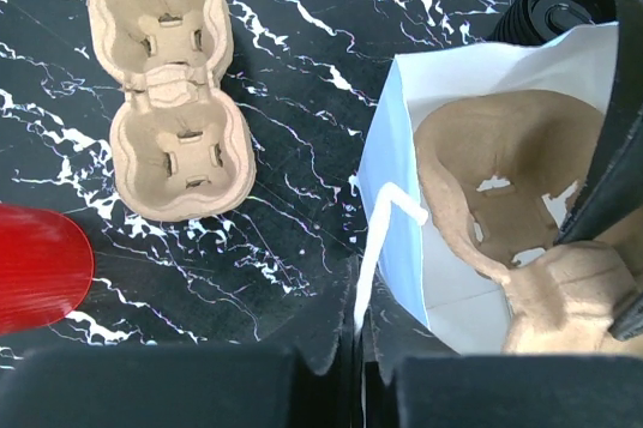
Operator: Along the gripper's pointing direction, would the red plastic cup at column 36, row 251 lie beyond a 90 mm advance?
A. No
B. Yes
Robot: B
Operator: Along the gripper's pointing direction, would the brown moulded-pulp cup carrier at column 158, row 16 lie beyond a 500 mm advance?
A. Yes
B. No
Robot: B
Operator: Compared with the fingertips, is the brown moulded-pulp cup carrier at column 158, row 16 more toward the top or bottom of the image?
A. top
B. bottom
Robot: A
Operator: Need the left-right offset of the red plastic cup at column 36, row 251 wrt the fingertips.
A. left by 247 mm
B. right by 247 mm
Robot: A
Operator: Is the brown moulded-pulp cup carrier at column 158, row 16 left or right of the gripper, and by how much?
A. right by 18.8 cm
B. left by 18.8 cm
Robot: B
